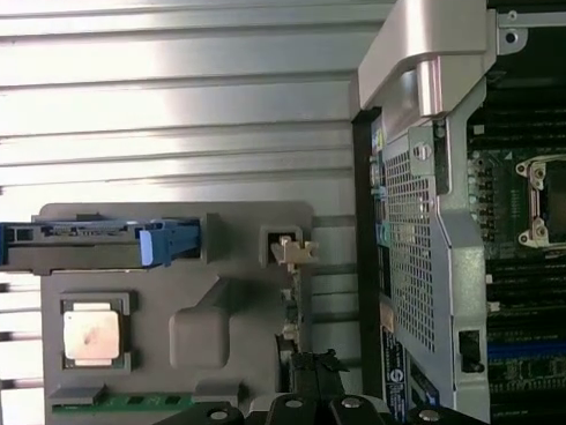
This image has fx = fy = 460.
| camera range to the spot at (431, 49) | 0.206 m |
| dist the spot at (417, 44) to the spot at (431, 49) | 0.007 m |
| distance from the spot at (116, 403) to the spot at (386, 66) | 0.312 m |
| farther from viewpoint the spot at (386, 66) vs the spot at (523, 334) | The spot at (523, 334) |
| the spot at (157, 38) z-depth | 0.375 m |
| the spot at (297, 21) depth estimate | 0.373 m |
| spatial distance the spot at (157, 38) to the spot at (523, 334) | 0.381 m |
